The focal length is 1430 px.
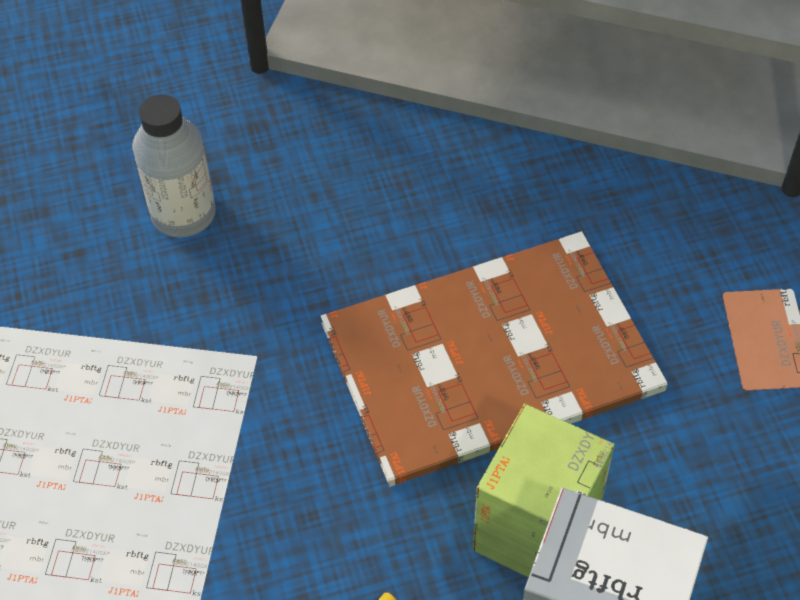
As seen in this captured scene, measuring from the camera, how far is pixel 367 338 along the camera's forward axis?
105.7cm

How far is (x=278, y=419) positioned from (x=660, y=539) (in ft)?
1.085

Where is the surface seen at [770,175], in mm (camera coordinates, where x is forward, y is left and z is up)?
(1136, -294, 99)

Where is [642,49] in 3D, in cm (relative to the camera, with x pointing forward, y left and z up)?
(120.6, -20.4, 21.1)

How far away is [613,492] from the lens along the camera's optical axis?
995 millimetres

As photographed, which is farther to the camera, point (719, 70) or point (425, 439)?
point (719, 70)

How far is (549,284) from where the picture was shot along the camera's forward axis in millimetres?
1081

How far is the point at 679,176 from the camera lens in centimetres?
115.1

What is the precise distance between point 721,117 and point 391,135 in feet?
0.881

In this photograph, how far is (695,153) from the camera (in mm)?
1143

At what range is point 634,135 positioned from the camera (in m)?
1.153

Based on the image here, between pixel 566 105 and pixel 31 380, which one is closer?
pixel 31 380

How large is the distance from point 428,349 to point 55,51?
44.7 centimetres

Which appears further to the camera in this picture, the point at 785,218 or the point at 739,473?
the point at 785,218

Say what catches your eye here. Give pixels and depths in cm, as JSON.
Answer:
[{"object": "bottle", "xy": [173, 169], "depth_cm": 105.7}, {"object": "box", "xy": [534, 485], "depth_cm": 89.3}]

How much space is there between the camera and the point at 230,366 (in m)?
1.057

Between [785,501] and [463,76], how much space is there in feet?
1.439

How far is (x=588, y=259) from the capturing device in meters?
1.093
